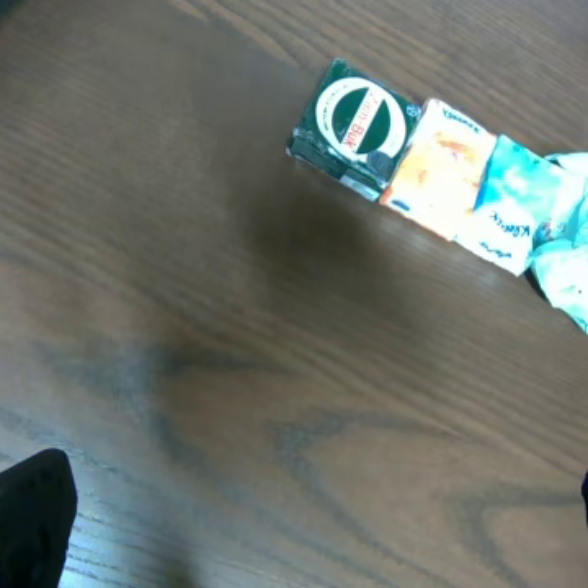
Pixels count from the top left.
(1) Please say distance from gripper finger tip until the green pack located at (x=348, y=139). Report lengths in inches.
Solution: 9.5in
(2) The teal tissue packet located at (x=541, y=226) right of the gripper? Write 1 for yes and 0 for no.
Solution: 1
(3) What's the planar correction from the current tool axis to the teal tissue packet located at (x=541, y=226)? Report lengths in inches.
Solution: right: 5.2in; down: 1.3in
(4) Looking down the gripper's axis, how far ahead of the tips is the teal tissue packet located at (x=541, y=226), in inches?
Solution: 9.3in
